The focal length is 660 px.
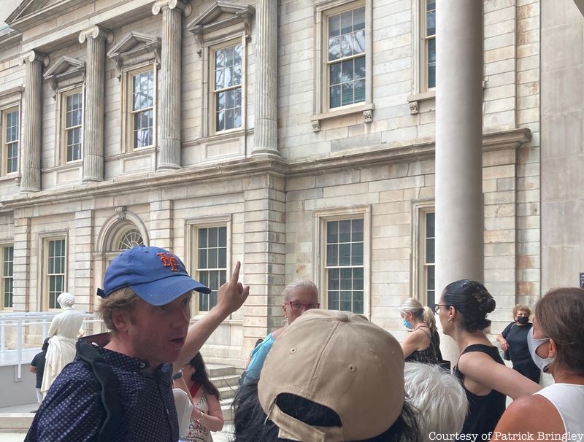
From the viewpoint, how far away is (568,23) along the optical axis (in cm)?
1214

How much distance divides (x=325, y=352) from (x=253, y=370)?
2.46 m

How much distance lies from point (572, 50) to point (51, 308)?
1696cm

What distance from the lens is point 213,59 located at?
58.3 ft

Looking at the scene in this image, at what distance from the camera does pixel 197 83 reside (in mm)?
17891

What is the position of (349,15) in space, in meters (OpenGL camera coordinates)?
(1.34, 4.82, -15.49)

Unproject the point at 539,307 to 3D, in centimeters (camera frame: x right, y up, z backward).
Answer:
(85, -30, -227)

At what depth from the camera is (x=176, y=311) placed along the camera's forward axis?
2.14 m

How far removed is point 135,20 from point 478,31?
48.0 feet

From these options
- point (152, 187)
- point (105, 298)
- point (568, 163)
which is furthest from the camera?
point (152, 187)

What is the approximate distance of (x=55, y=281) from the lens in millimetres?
21469

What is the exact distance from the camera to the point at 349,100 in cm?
1541

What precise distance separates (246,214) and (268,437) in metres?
14.4

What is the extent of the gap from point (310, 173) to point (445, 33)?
8767 millimetres

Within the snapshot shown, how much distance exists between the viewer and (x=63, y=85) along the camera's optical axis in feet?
70.7

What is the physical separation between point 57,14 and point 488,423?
21323 millimetres

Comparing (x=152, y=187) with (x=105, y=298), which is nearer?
(x=105, y=298)

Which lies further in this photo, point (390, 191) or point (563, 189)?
point (390, 191)

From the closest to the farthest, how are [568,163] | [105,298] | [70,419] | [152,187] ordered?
[70,419], [105,298], [568,163], [152,187]

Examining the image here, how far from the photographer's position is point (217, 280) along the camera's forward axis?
56.4 feet

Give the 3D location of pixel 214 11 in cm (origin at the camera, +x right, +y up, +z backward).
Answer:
(-204, 551, -1734)

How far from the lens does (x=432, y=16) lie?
14.1m

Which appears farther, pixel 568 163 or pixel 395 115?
pixel 395 115
